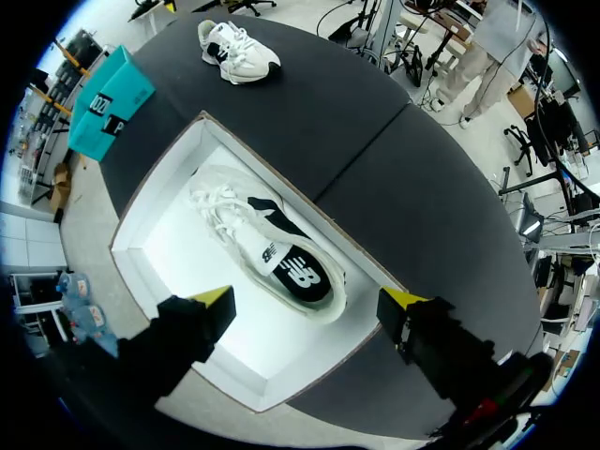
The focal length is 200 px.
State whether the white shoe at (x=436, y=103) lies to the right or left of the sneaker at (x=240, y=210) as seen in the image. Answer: right
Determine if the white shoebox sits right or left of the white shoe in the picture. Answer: left
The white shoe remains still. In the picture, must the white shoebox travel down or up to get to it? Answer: up
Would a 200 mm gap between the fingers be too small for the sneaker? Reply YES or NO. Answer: NO
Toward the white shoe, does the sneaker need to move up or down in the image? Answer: up
